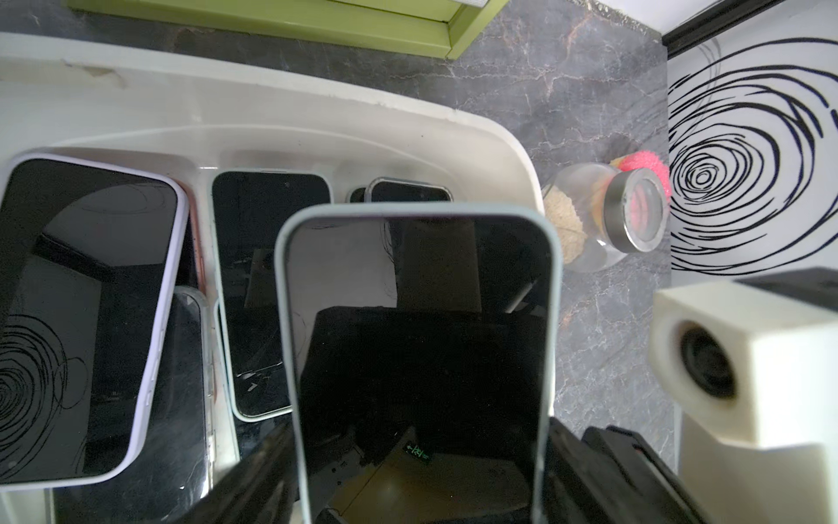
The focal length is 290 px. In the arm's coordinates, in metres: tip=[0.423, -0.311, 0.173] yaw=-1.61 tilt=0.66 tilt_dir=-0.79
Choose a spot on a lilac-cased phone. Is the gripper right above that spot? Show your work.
Lilac-cased phone: at (86, 294)
Spot straight below the gripper: (324, 332)
Gap right in the image: about -0.126 m
Gap up in the image: about 0.036 m
Image right, in the arm's axes = (cos(yaw), sin(yaw)) = (cos(-1.61), sin(-1.61)) = (-0.039, -0.999)
Image up, in the arm's axes = (-sin(yaw), cos(yaw)) = (0.999, -0.039)
Move = gap right * image right + gap up * image up = -0.126 * (-0.039, -0.999) + 0.036 * (0.999, -0.039) = (0.041, 0.124) m
Goal = tip + move = (0.423, -0.311) + (0.041, 0.124) = (0.464, -0.187) m
Length of the move = sqrt(0.041^2 + 0.124^2) = 0.131 m
Lined up (within 0.02 m)? 0.131 >= 0.02, so no
